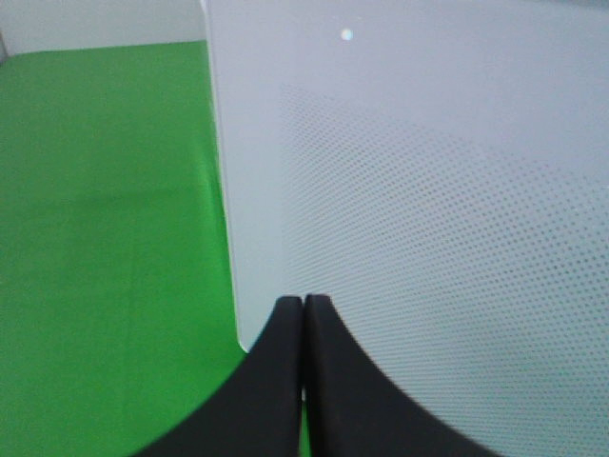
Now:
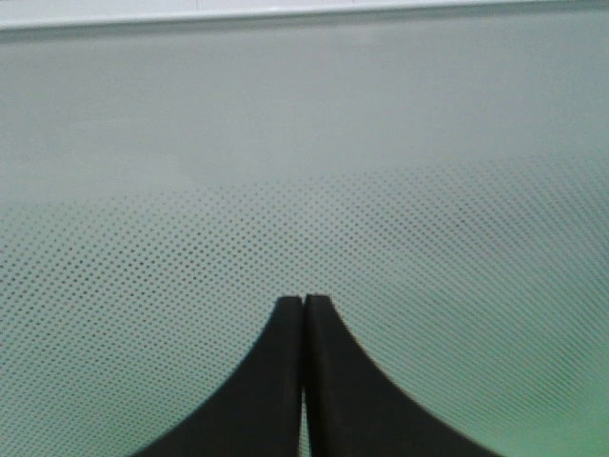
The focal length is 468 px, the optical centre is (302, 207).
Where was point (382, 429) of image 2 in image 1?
on the gripper
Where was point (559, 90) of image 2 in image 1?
out of view
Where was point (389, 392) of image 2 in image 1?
on the gripper
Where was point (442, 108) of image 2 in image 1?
out of view
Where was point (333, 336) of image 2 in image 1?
on the gripper
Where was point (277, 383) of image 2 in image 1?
on the gripper
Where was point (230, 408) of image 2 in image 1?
on the gripper
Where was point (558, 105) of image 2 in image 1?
out of view
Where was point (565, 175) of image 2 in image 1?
out of view
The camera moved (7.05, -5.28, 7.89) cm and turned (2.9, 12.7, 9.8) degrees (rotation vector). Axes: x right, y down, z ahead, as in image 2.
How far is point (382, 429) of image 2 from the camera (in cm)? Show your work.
Same point in image 1: it moves with the camera, so can't triangulate
Depth ≈ 6.2 cm
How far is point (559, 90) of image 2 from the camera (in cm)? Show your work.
Same point in image 1: out of view, so can't triangulate
Depth ≈ 30.3 cm
